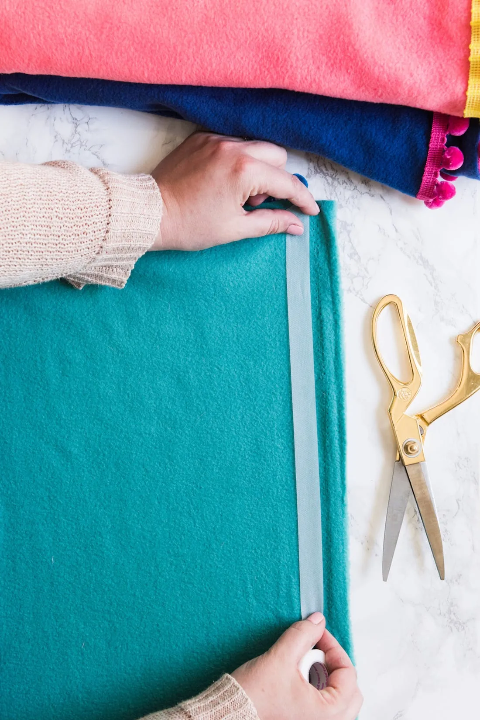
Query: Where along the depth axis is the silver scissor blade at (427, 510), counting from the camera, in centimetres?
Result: The depth is 75.5 centimetres.
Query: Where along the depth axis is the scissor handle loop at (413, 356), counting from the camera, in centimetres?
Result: The depth is 78.0 centimetres.
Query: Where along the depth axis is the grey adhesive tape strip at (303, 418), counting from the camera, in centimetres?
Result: The depth is 76.4 centimetres.
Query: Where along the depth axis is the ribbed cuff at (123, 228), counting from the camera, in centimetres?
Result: The depth is 70.1 centimetres.
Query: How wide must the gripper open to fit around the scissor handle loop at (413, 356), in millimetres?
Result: Something like 35 millimetres.
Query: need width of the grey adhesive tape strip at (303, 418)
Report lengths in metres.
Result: Around 0.017 metres, I'd say.
